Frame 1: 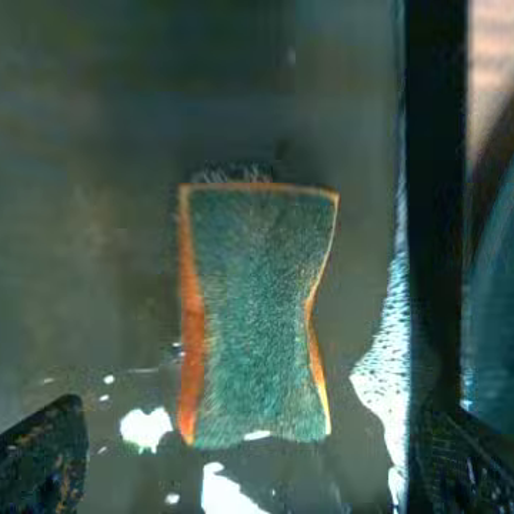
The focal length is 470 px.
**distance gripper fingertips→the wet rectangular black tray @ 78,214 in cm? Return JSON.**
{"answer_cm": 11.2}

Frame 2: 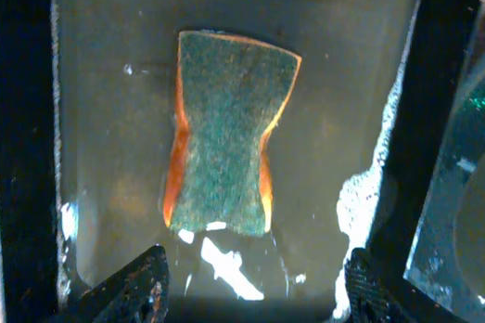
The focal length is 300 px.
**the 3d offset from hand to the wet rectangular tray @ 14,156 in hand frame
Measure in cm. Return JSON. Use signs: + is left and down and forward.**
{"left_cm": 9.8, "down_cm": -1.9, "forward_cm": 3.8}

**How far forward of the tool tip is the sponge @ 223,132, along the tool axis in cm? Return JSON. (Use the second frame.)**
{"answer_cm": 5.1}

